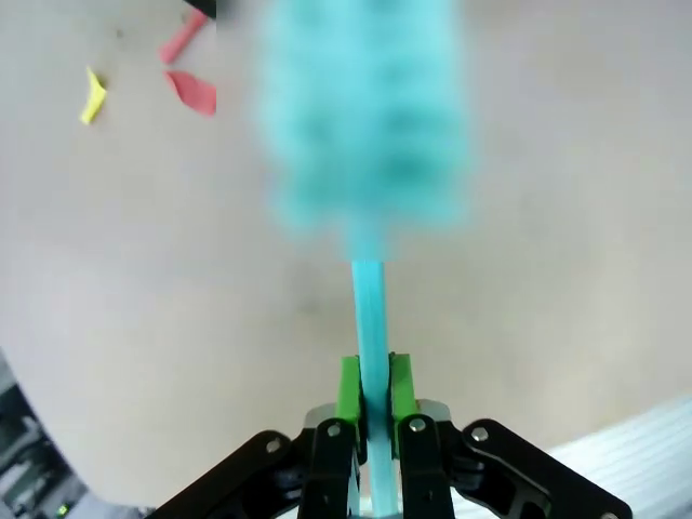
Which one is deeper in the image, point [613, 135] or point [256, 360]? point [256, 360]
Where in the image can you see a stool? stool not found
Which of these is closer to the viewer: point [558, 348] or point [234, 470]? point [234, 470]
